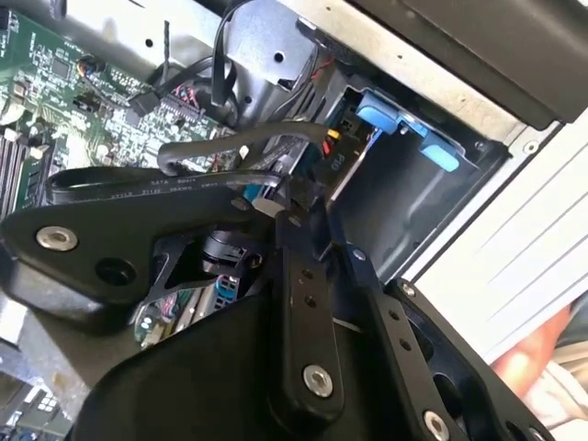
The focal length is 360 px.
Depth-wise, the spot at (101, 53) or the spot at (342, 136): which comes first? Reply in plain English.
The spot at (342, 136), I think.
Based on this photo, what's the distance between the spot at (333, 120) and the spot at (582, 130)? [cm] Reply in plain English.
I get 26.8 centimetres.
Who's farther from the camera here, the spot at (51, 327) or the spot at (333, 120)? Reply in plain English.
Farther: the spot at (333, 120)
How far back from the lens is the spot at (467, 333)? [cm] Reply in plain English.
It's roughly 42.0 centimetres from the lens.
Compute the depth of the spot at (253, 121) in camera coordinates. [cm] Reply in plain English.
About 29.4 centimetres from the camera.
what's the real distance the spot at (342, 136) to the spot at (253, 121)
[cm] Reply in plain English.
~16.3 centimetres
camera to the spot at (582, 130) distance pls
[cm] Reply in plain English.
29.6 centimetres, roughly.
